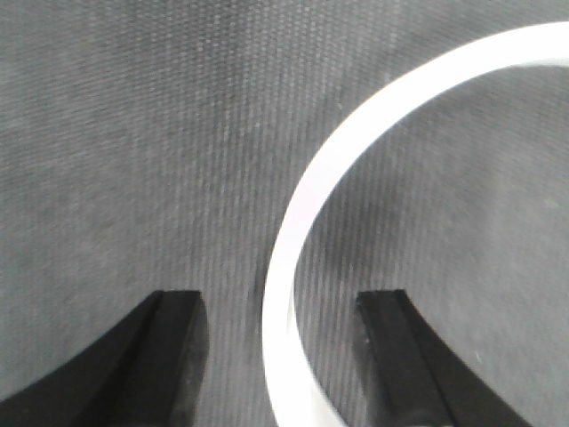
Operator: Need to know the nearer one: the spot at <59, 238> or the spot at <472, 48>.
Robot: the spot at <472, 48>
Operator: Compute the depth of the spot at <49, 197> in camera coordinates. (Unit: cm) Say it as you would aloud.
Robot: fourteen centimetres
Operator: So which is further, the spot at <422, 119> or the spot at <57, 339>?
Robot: the spot at <57, 339>
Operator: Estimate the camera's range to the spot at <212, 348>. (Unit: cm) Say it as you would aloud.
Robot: fifteen centimetres
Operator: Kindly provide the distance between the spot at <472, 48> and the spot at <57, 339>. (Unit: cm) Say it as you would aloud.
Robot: sixteen centimetres
